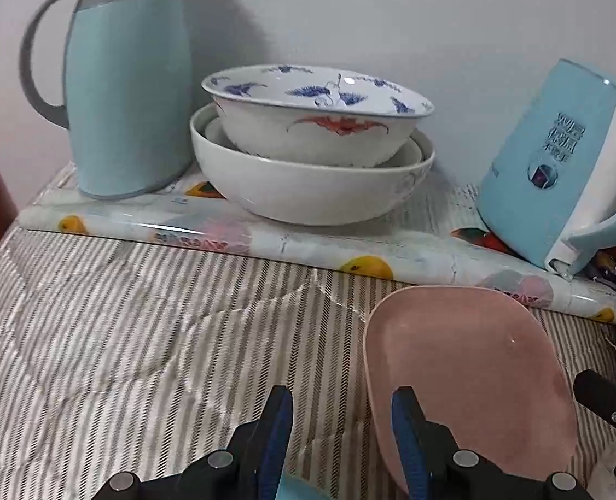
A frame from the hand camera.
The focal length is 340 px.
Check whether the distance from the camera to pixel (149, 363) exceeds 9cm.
yes
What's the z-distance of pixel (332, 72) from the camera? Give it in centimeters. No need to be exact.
Around 31cm.
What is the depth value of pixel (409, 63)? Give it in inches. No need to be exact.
Estimated at 12in.
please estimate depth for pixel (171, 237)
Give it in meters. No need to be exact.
Roughly 0.24m.
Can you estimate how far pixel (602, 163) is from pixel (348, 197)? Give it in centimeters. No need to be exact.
Somewhere around 21cm.
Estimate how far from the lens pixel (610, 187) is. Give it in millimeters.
Pixel (610, 187) sits about 182mm away.
